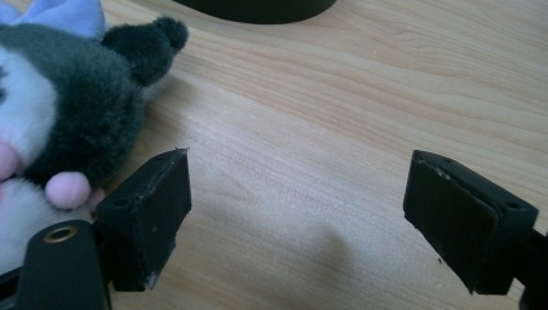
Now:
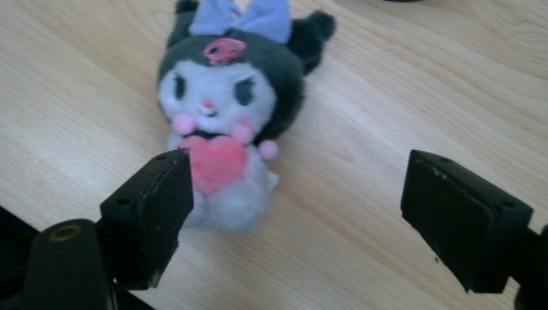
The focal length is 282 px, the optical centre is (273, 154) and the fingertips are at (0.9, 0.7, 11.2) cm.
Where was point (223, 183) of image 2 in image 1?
out of view
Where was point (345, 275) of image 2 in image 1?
out of view
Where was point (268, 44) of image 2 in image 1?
[51, 31]
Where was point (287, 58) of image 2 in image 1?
[85, 45]
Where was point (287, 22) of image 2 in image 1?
[95, 12]
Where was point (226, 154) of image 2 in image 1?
out of view
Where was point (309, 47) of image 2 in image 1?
[140, 46]
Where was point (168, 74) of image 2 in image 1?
out of view
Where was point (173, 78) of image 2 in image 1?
out of view
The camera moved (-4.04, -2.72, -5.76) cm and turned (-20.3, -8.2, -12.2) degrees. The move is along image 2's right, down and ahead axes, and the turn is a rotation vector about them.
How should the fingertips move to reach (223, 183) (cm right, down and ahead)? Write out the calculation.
Same point in image 1: out of view, so can't triangulate
Estimated depth ≈ 11.7 cm
Right of the camera = (x - centre x) * depth / focal length = (223 - 273) * 11.7 / 282 = -2.1 cm
Down from the camera = (y - centre y) * depth / focal length = (183 - 154) * 11.7 / 282 = 1.2 cm
From the fingertips = (right, down, depth) - fingertips = (-2.1, 1.2, 11.7) - (0.9, 0.7, 11.2) = (-3.0, 0.5, 0.5) cm
If I closed now, would that point be between the fingertips? maybe
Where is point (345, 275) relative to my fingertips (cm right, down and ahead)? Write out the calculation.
Same point in image 1: out of view, so can't triangulate
Estimated depth ≈ 16.7 cm
Right of the camera = (x - centre x) * depth / focal length = (345 - 273) * 16.7 / 282 = 4.3 cm
Down from the camera = (y - centre y) * depth / focal length = (275 - 154) * 16.7 / 282 = 7.2 cm
From the fingertips = (right, down, depth) - fingertips = (4.3, 7.2, 16.7) - (0.9, 0.7, 11.2) = (3.4, 6.5, 5.5) cm
If I closed now, would that point be between the fingertips? no
